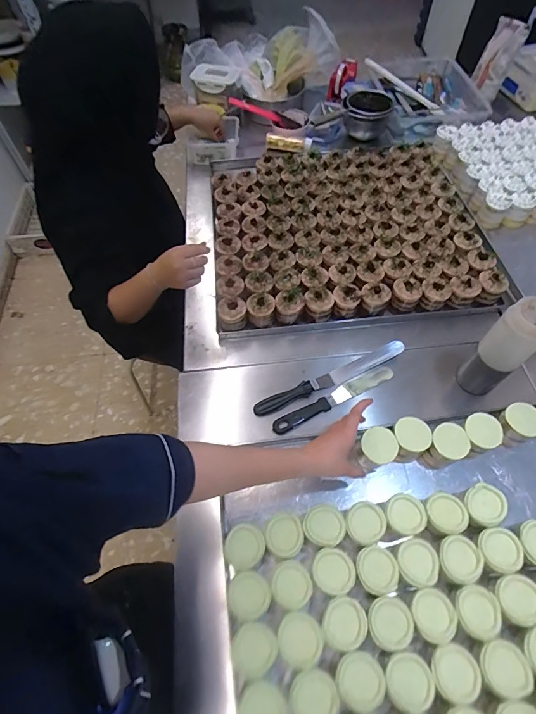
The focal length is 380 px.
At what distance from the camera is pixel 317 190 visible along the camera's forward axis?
948mm

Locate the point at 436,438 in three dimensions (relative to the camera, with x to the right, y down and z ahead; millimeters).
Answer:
(269, 131, 609)

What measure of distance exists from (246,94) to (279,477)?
119.1 cm

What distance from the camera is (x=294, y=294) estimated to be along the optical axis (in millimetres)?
764

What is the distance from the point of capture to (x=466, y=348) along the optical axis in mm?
766

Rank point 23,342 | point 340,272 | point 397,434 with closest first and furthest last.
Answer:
point 397,434 < point 340,272 < point 23,342

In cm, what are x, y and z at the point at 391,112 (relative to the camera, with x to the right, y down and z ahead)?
(35.2, -69.8, 108.9)

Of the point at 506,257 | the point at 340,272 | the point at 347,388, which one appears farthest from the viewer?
the point at 506,257

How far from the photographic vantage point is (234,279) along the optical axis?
0.801m

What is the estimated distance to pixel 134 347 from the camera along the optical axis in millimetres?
956

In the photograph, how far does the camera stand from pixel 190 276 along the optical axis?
2.247 ft

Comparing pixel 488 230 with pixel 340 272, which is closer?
pixel 340 272

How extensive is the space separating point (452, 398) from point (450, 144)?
2.355ft

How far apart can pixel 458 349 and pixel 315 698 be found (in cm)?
60.8

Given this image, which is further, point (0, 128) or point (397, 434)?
point (0, 128)

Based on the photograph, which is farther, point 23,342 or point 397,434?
point 23,342

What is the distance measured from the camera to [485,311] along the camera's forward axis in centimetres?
80.1

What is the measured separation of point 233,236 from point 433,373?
528mm

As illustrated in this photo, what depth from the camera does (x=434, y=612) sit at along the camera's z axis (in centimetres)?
49.3

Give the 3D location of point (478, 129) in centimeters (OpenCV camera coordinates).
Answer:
(57.0, -61.6, 103.2)

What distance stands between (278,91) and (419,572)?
132.9 cm

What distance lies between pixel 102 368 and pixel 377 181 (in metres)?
1.287

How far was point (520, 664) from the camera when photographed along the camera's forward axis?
1.501 ft
